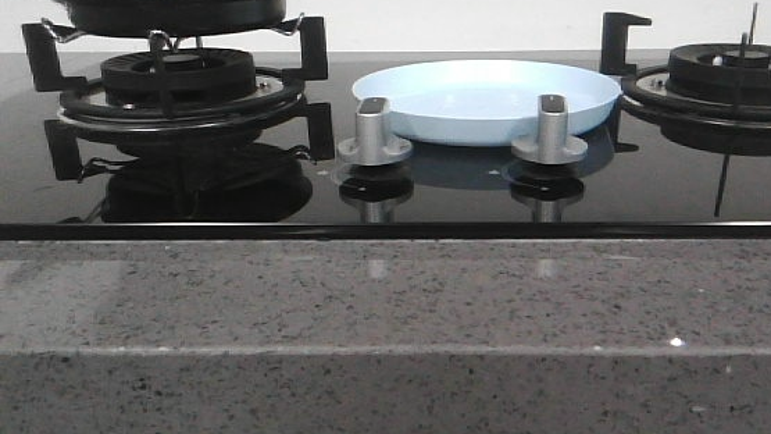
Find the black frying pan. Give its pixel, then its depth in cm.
(146, 7), 43.8 cm
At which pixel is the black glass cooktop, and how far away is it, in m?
(641, 177), 0.835 m
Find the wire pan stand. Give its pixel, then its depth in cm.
(293, 28), 53.3 cm
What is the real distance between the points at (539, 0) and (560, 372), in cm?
61.6
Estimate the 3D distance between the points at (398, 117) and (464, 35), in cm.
40.4
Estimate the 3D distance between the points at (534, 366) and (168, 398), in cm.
13.0
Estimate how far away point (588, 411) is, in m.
0.242
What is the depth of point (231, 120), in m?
0.470
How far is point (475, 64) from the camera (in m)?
0.559
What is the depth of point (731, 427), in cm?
24.4
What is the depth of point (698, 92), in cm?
49.4
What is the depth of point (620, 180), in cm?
83.6
